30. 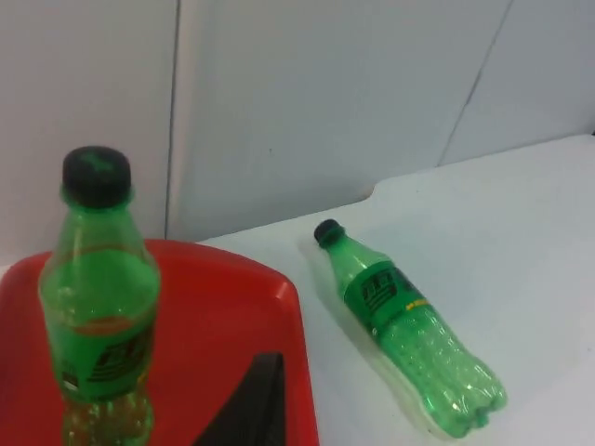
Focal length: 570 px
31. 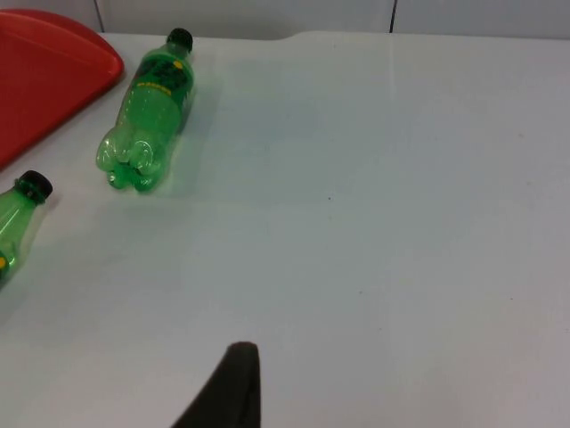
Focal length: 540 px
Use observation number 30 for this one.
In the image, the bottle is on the right.
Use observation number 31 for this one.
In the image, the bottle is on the left.
